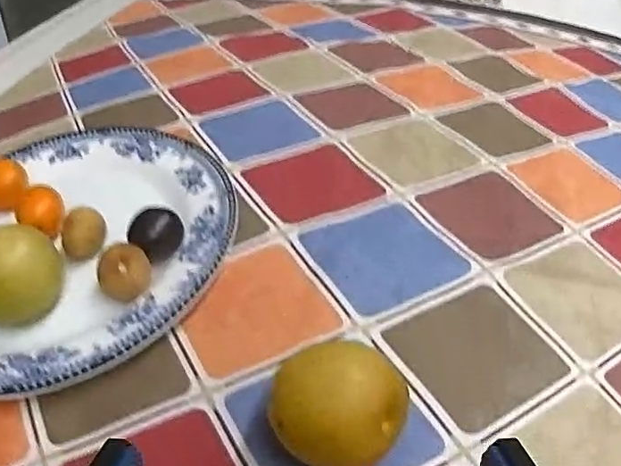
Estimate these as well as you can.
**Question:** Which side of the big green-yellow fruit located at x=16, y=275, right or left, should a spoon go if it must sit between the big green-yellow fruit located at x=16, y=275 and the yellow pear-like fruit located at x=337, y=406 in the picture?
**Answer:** right

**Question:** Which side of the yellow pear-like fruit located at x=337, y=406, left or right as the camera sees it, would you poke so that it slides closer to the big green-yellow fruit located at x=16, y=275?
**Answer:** right

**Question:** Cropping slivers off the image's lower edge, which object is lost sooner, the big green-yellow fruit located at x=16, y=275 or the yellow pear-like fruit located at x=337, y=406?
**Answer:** the yellow pear-like fruit

